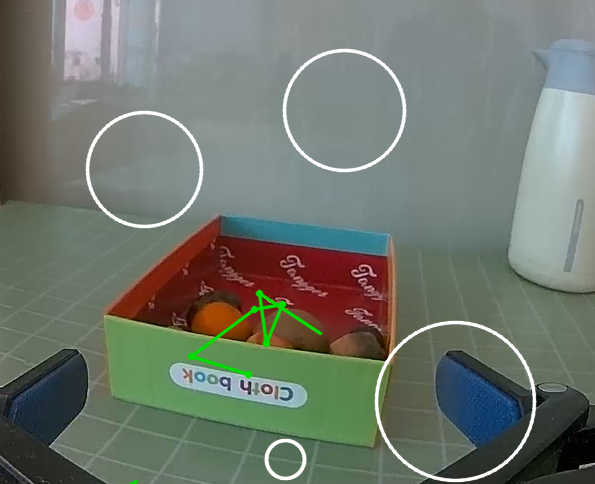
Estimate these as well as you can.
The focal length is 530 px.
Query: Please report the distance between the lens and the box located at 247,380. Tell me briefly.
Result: Around 28.2 centimetres.
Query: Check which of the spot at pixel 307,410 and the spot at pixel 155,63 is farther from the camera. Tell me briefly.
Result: Looks like the spot at pixel 155,63.
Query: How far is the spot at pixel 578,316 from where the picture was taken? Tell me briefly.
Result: Looks like 46.8 centimetres.
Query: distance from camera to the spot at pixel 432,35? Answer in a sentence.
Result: That's 59.8 centimetres.
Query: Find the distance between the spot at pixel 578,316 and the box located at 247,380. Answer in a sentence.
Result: I get 35.5 centimetres.
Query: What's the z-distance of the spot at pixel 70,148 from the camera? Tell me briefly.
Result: 72.3 centimetres.
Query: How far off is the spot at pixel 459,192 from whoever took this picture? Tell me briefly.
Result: Close to 64.2 centimetres.
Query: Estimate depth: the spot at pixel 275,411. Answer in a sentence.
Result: I'd say 28.6 centimetres.
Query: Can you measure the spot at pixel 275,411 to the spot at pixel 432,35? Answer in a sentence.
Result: They're about 49.5 centimetres apart.
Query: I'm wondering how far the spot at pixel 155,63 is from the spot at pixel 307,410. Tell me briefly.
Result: Around 54.3 centimetres.
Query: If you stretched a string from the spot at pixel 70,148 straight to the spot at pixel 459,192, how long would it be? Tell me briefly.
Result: Approximately 54.2 centimetres.
